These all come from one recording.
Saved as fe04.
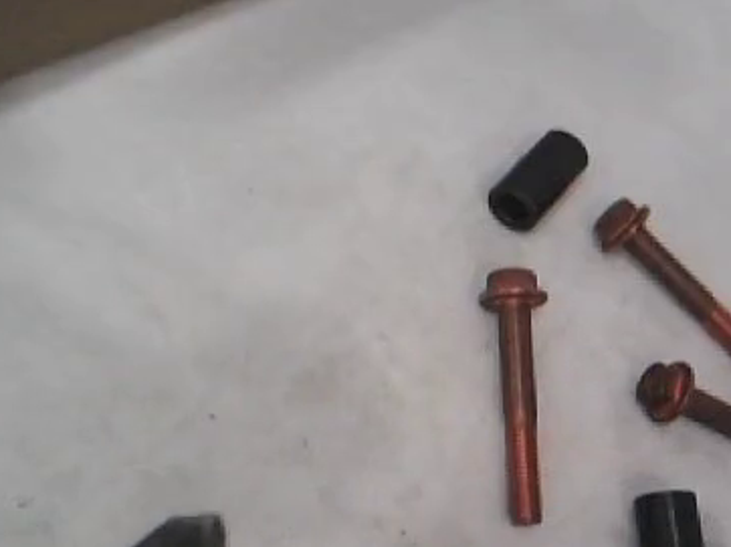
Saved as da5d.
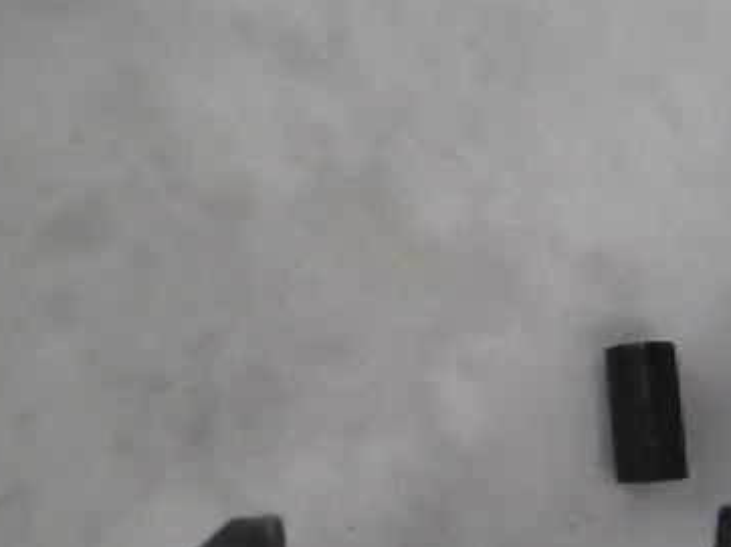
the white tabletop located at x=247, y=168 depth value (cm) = 25
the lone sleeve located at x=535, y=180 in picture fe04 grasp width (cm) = 2
